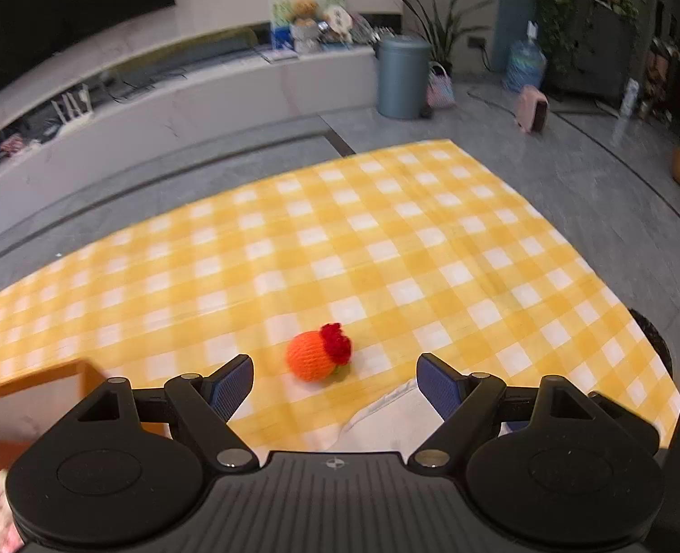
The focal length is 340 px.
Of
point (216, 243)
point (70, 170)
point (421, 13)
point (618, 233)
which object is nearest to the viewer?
point (216, 243)

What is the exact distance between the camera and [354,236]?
363 mm

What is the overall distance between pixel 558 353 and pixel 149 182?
1485 millimetres

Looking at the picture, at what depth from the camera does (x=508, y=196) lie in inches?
16.35

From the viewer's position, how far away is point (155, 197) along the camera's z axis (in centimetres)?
116.4

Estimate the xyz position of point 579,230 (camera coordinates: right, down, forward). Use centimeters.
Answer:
(87.2, -17.1, 100.0)

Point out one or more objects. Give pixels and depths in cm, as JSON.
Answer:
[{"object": "yellow-and-white checked tablecloth", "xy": [378, 230], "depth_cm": 36.8}, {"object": "small orange knitted ball", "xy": [311, 355], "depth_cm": 24.6}]

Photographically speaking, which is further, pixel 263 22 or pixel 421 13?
pixel 421 13

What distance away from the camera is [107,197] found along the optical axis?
3.948ft

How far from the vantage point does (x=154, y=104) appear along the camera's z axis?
3.895 ft

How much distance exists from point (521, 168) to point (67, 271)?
5.015 ft

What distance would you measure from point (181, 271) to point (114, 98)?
1562mm

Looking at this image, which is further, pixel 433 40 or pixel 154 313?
pixel 433 40

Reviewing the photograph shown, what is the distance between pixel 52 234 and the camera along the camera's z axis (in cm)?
108.0

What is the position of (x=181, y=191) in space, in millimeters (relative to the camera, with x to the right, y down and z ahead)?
(-610, -332, 1176)

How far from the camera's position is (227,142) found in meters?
1.405

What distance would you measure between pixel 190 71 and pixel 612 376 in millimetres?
1873

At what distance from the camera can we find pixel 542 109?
1369 millimetres
